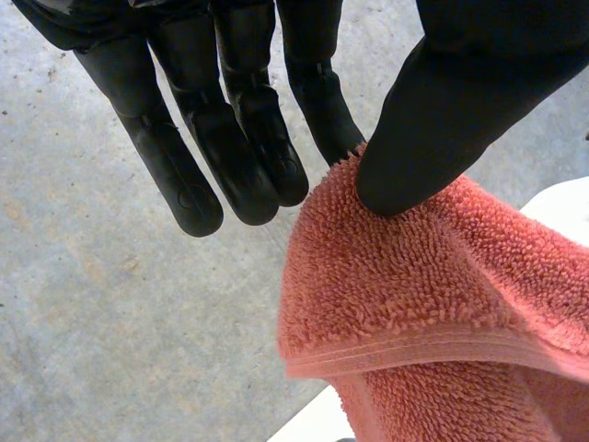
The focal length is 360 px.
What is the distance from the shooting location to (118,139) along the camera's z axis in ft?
2.161

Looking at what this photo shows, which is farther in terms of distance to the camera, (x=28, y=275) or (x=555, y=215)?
(x=555, y=215)

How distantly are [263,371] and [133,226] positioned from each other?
359 millimetres

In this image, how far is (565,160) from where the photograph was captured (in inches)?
37.50

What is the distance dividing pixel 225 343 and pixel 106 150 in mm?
413

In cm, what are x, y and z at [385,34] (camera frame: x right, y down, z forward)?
(21.1, -44.6, 84.4)

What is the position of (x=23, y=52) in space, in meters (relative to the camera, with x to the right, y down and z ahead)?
(-0.480, -0.302, 0.632)

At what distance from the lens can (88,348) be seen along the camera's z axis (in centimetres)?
60.7

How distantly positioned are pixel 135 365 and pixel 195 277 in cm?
17.9

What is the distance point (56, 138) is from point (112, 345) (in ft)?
1.233

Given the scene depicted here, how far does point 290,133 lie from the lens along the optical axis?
754mm

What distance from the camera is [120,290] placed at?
631 mm

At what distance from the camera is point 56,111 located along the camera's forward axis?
25.03 inches

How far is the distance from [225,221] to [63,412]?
1.359 feet

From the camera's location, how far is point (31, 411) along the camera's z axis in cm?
57.6

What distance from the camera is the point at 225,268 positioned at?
684 mm

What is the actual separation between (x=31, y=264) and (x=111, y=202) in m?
0.162

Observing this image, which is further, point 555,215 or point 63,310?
point 555,215

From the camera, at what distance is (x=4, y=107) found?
0.614 meters

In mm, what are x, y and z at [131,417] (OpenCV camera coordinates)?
(-281, 331, 613)
